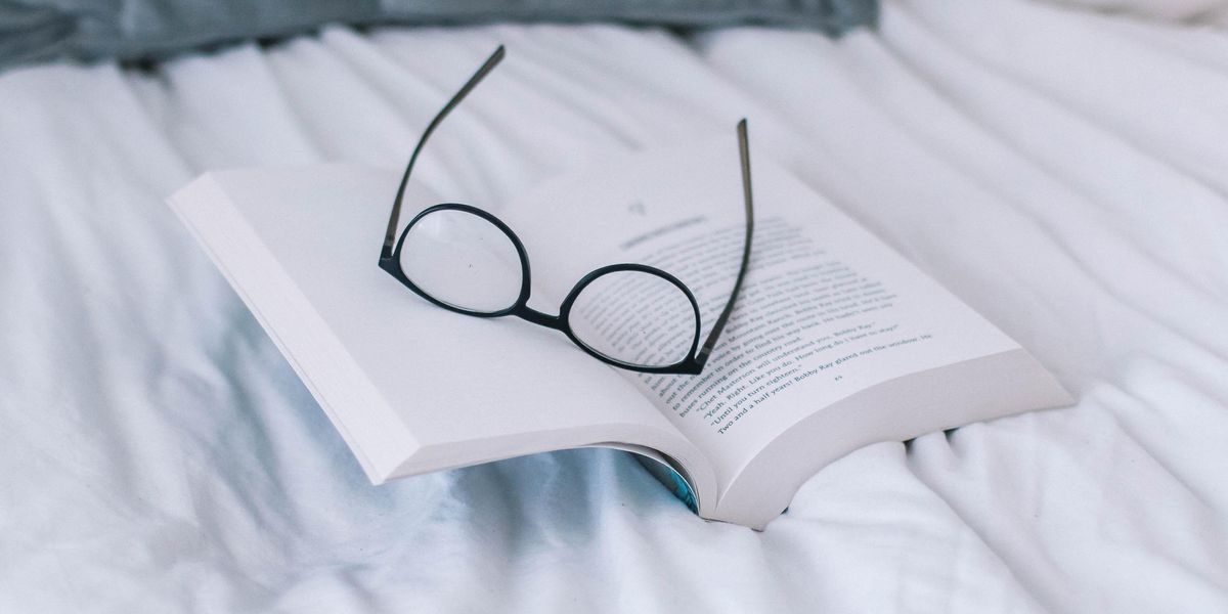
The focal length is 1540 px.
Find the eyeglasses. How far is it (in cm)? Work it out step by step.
Pixel: (594, 303)
Edge pixels: (391, 222), (718, 333)
Span in pixels = √((718 − 391)² + (333 − 222)²) = 345 px
Real span ≈ 13.5 cm
Depth = focal length × real span ÷ span in pixels = 1540 × 13.5 ÷ 345 = 60.3 cm
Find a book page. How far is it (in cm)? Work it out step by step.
Pixel: (401, 334)
Edge pixels: (180, 190), (693, 459)
Span in pixels = √((693 − 180)² + (459 − 190)²) = 579 px
Real span ≈ 20.7 cm
Depth = focal length × real span ÷ span in pixels = 1540 × 20.7 ÷ 579 = 55.1 cm
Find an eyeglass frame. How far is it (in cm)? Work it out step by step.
Pixel: (589, 277)
Edge pixels: (394, 201), (730, 314)
Span in pixels = √((730 − 394)² + (314 − 201)²) = 354 px
Real span ≈ 13.4 cm
Depth = focal length × real span ÷ span in pixels = 1540 × 13.4 ÷ 354 = 58.3 cm
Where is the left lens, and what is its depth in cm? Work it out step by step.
Pixel: (634, 318)
Edge pixels: (572, 305), (696, 333)
Span in pixels = √((696 − 572)² + (333 − 305)²) = 127 px
Real span ≈ 5.1 cm
Depth = focal length × real span ÷ span in pixels = 1540 × 5.1 ÷ 127 = 61.8 cm
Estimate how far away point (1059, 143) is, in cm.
80.6
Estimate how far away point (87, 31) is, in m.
0.830
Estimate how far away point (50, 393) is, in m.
0.590
